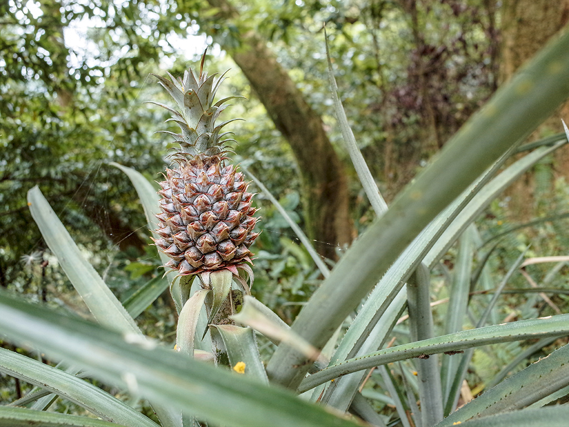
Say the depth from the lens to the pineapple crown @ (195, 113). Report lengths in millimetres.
The pineapple crown @ (195, 113) sits about 574 millimetres away.

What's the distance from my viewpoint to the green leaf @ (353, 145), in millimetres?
About 554 millimetres from the camera.

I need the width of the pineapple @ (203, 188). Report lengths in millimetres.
It's about 93 millimetres across.

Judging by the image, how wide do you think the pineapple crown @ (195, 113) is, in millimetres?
93 millimetres or so.

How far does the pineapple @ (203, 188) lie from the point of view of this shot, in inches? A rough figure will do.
21 inches.

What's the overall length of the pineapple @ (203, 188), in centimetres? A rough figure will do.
It comes to about 23 centimetres.

